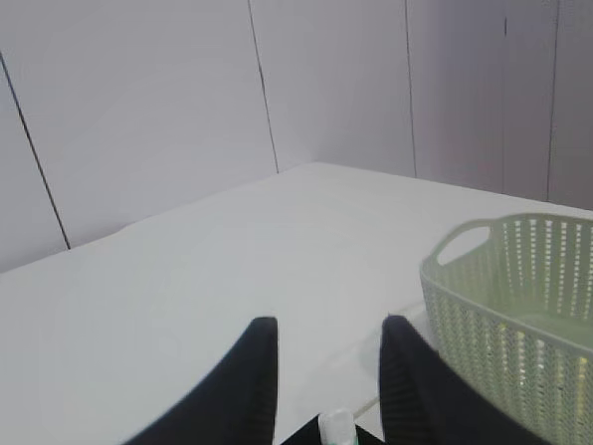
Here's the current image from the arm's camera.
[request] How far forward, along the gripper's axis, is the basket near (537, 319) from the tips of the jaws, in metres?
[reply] about 0.270 m
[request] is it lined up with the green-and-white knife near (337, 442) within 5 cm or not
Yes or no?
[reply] no
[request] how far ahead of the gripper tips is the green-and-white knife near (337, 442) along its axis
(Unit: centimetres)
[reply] about 5.6 cm
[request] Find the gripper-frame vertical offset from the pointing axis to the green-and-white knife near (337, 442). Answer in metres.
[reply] down: 0.085 m
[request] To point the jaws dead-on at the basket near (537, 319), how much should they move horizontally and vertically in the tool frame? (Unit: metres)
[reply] right: 0.186 m, down: 0.160 m
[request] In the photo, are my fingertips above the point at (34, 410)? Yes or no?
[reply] yes
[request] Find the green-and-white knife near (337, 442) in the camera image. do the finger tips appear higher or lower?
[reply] higher
